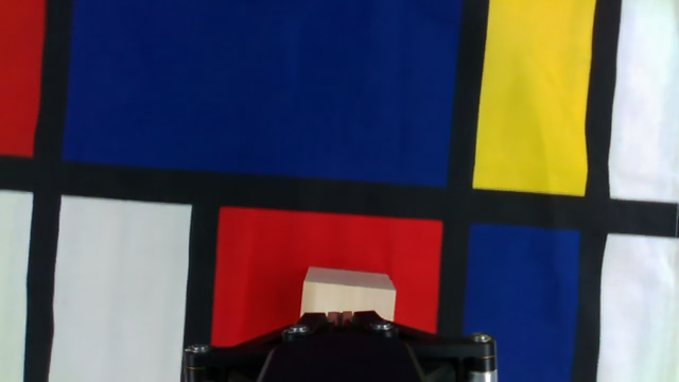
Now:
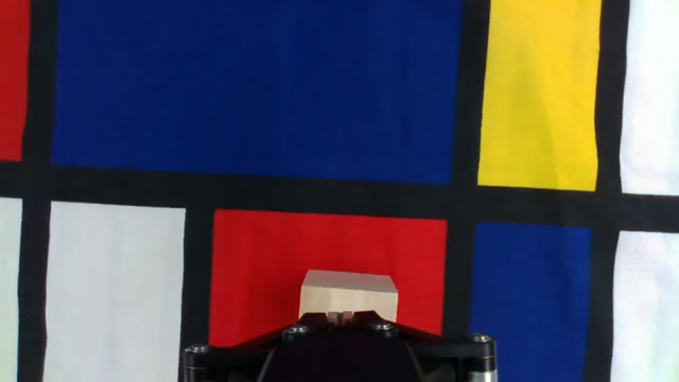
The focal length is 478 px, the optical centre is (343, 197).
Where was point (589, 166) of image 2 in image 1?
[579, 171]
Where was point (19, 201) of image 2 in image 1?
[30, 195]
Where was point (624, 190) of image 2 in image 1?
[612, 195]
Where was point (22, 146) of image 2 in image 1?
[33, 143]
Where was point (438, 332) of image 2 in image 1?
[434, 331]
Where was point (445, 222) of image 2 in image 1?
[441, 223]
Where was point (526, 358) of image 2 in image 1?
[517, 355]
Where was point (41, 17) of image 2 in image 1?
[54, 18]
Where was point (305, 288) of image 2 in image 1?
[306, 284]
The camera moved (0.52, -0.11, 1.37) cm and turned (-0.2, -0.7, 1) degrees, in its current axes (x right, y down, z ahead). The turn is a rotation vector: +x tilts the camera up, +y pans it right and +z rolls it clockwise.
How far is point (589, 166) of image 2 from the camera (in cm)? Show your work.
In image 1: (579, 171)
Lens distortion: small
Corrected for the turn = (579, 171) rotated by (0.2, 0.7, -1) degrees = (586, 165)
Shift in x = 586 - 589 = -3 px, too small to triangulate
Depth by eye ≈ 35.8 cm
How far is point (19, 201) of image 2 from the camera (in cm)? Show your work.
In image 1: (30, 195)
Lens distortion: small
Corrected for the turn = (30, 195) rotated by (0.2, 0.7, -1) degrees = (38, 199)
Shift in x = 38 - 19 = 19 px
Pixels from centre = 38 - 343 = -305 px
Depth = (focal length * move right - pixels from centre * move ahead) / shift = (478 * 0.52 - (-305) * 1.37) / 19 = (248.56 - (-417.85)) / 19 = 666.41 / 19 = 35.1 cm
